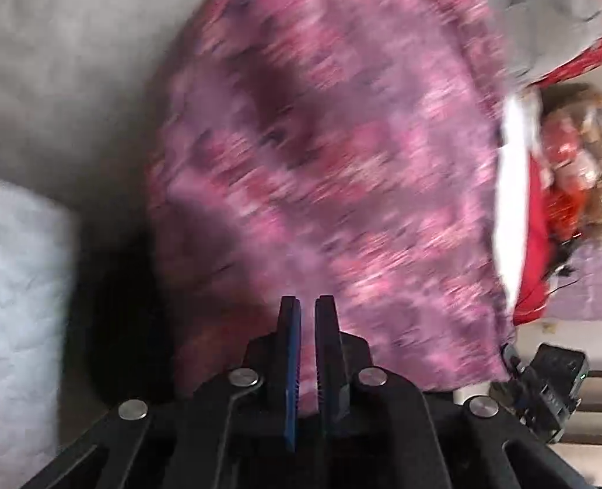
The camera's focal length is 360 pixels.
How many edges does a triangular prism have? A triangular prism has nine edges.
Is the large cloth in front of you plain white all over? No, it is purple with a pink floral pattern.
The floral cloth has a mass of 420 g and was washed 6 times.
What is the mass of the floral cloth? 420 g
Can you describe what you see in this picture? A large purple cloth with pink flowers is spread out in front of a pair of black gripper fingers, with pale grey fabric on the left and some red and white items on the right.
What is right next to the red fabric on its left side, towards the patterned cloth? A strip of white material
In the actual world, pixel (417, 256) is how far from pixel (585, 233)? roughly 118.3 cm
